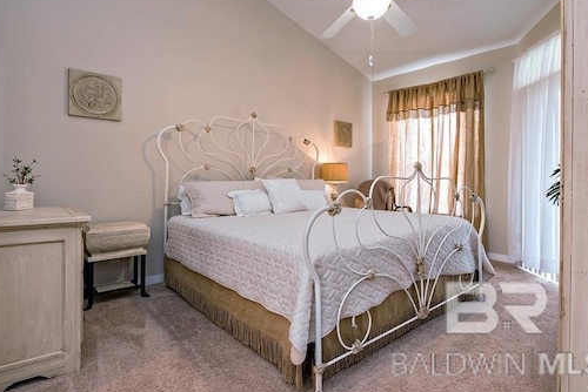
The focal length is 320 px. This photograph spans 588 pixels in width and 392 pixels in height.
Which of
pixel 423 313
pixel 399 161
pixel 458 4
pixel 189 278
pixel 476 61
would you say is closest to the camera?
pixel 423 313

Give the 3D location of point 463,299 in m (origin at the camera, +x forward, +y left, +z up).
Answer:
(2.62, -1.39, -0.84)

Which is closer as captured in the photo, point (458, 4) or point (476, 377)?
point (476, 377)

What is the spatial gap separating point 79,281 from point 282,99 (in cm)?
309

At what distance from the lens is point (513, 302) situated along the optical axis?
2.63 meters

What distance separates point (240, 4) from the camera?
367 centimetres

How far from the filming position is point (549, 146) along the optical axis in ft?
10.2

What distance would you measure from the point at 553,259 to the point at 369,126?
10.2 feet

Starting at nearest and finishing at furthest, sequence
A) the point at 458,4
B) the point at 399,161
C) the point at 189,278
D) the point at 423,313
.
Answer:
the point at 423,313
the point at 189,278
the point at 458,4
the point at 399,161

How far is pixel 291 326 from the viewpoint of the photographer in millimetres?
1472

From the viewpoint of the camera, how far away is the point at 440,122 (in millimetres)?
4326

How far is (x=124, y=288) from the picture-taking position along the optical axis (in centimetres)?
286

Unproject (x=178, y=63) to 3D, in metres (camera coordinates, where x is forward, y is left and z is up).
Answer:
(3.24, 1.15, 1.32)

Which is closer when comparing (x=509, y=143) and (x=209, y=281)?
(x=209, y=281)

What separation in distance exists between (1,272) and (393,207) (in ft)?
13.1

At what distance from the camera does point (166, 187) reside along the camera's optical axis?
320 cm

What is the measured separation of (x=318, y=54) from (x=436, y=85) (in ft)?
5.58

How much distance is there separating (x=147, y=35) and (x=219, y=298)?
99.0 inches

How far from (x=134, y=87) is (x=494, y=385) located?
3417 mm

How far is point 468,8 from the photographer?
3232 millimetres

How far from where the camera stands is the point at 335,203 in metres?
1.50

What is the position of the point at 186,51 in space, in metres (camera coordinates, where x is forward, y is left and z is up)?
(3.29, 1.09, 1.48)

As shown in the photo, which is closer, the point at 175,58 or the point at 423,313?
the point at 423,313
